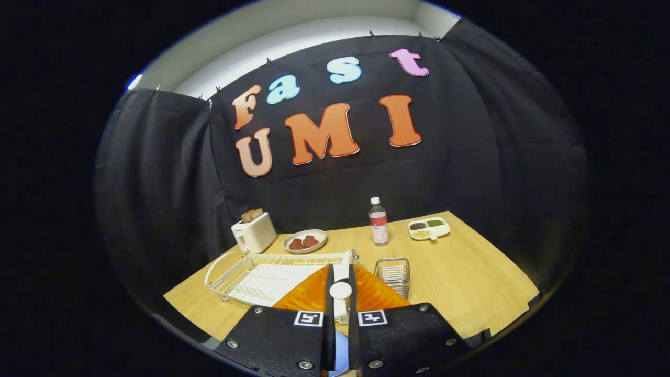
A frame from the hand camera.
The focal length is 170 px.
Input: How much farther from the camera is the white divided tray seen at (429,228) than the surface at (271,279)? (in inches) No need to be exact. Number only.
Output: 4
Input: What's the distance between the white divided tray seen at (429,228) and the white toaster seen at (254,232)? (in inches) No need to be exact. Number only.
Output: 26
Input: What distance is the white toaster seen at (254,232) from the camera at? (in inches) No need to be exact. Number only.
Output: 24
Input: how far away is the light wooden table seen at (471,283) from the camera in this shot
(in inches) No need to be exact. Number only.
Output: 10
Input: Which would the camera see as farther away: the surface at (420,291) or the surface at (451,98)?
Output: surface at (451,98)
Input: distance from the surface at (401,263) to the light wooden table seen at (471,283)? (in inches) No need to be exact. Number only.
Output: 9
